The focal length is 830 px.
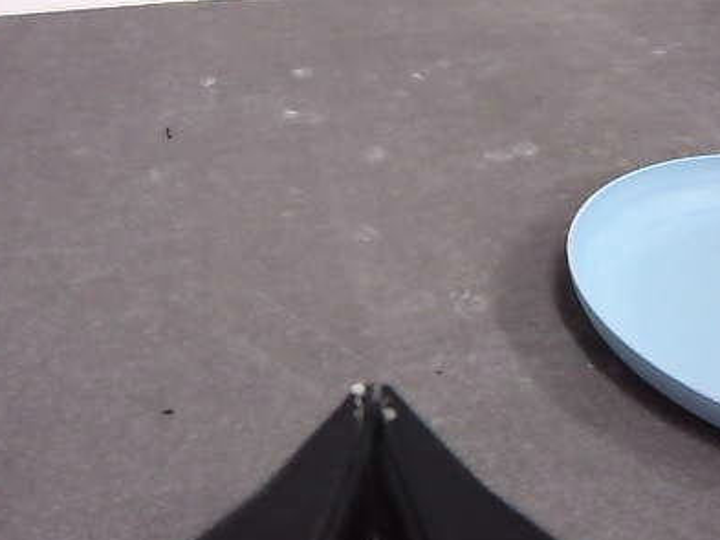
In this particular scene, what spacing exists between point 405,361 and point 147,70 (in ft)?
1.22

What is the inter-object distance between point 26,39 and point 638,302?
53.4cm

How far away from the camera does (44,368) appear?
325 mm

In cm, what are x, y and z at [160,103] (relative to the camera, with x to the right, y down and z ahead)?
(-13.2, -11.0, 54.8)

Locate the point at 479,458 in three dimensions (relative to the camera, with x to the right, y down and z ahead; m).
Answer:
(0.040, 0.063, 0.280)

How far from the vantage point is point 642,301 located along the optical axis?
34.2 centimetres

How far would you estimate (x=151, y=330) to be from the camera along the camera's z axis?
1.126 ft

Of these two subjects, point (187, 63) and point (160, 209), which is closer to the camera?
point (160, 209)

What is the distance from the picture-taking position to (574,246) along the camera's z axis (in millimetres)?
355

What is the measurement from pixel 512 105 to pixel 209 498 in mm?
349

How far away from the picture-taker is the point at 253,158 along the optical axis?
475 millimetres

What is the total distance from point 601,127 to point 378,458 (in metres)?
0.43

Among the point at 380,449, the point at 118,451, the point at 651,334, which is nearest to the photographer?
the point at 380,449

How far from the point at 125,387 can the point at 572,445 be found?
164 mm

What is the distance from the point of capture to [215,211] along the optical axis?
425 mm

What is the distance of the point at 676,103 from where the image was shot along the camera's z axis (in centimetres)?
52.6

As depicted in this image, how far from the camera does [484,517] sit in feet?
0.29

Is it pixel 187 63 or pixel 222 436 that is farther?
pixel 187 63

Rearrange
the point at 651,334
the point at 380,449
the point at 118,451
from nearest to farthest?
the point at 380,449 → the point at 118,451 → the point at 651,334

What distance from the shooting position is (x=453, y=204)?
16.76 inches

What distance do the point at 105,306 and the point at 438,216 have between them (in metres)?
0.16

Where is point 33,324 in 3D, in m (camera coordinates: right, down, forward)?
(-0.135, 0.023, 0.349)

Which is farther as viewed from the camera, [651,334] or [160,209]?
[160,209]
